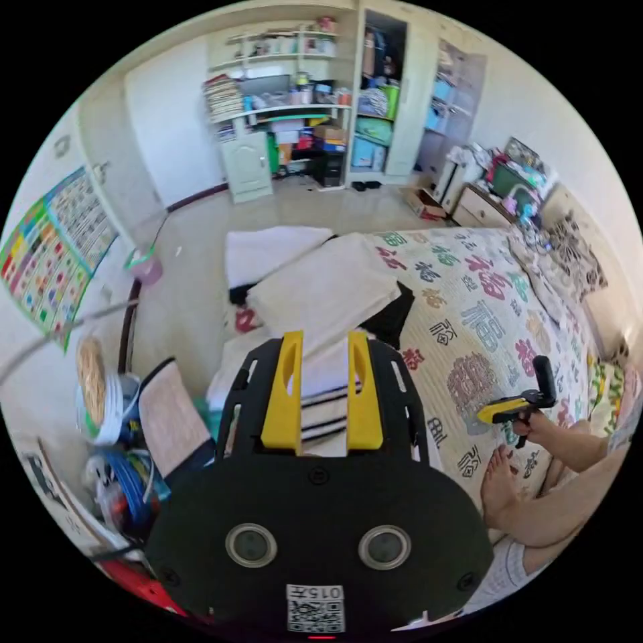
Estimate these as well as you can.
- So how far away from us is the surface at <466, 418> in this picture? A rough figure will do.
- 31 centimetres.
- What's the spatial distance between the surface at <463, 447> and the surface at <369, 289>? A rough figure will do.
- 40 centimetres.
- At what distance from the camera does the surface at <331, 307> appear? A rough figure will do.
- 31 centimetres.
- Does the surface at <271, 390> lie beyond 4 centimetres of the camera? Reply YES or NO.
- YES.
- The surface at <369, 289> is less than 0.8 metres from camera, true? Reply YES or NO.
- YES.
